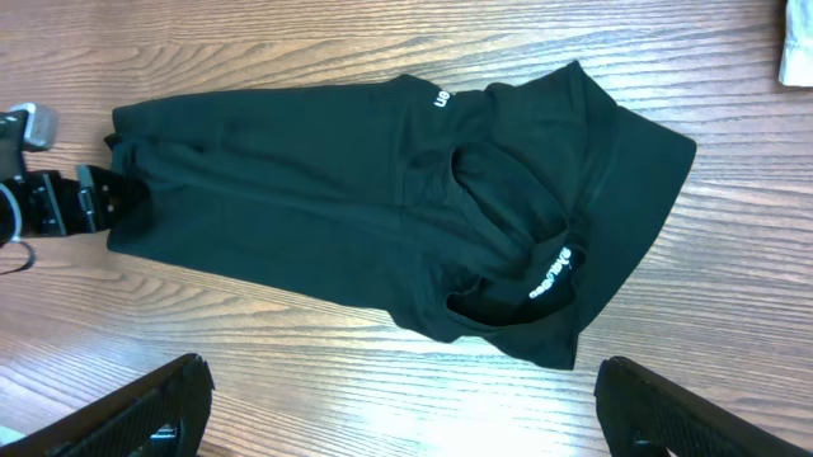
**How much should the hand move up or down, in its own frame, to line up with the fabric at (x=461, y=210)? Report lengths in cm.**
down by 7.0

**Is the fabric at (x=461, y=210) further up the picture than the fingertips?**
yes

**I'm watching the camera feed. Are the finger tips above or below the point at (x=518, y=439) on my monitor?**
above

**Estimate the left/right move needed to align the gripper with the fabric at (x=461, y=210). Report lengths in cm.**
right by 5.1

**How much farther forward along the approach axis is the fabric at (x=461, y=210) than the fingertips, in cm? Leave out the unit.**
27.4

